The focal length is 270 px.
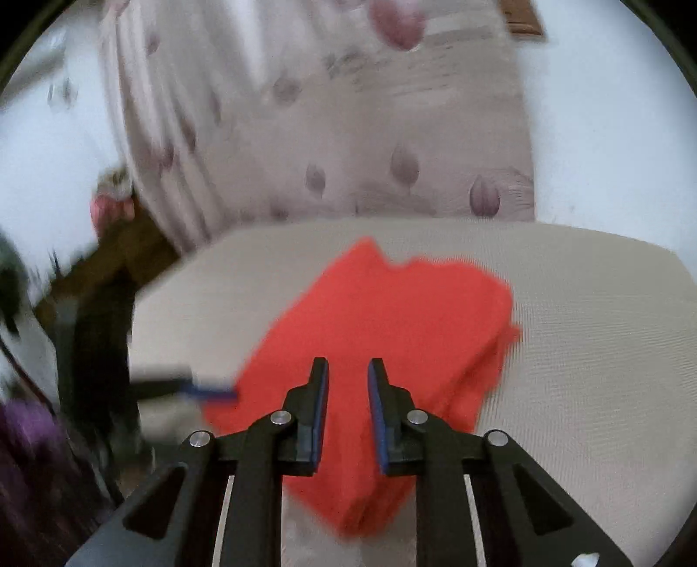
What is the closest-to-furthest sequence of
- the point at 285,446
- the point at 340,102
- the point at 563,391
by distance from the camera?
the point at 285,446, the point at 563,391, the point at 340,102

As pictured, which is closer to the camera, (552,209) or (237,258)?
(552,209)

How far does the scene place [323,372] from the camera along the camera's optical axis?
0.106 meters

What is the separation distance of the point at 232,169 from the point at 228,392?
0.652 m

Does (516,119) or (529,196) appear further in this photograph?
(529,196)

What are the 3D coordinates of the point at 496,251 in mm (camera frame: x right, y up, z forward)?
(198, 59, 321)

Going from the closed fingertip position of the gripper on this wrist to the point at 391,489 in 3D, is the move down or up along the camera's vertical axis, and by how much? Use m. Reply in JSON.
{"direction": "down", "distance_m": 0.078}

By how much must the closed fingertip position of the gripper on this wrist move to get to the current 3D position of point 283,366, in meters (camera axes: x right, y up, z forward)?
(-0.058, -0.025, 0.095)

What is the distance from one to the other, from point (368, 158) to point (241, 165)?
1.235 ft

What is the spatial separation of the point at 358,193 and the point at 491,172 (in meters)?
0.268

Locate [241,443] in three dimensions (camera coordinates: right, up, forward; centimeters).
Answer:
(-3.2, -4.4, 6.7)

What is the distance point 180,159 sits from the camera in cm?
69.5

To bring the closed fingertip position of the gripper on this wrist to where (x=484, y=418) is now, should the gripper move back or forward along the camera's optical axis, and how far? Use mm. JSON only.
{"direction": "forward", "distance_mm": 31}

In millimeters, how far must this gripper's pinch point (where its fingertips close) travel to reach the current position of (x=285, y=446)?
65

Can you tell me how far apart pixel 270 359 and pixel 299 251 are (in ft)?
0.941

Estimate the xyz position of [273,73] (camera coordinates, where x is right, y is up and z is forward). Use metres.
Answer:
(-0.162, 0.480, 0.420)

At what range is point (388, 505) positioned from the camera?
0.124 metres

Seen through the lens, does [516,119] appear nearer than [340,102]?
Yes

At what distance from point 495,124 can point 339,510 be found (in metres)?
0.496

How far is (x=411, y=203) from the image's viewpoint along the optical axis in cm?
48.5

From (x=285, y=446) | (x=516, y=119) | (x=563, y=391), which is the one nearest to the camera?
(x=285, y=446)

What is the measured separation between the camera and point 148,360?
32.0 centimetres

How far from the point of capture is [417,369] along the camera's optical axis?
181 mm

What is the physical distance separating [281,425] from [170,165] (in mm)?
1044

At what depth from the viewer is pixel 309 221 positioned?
2.044ft

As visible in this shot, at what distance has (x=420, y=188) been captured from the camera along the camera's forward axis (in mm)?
456

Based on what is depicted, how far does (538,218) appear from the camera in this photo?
369mm
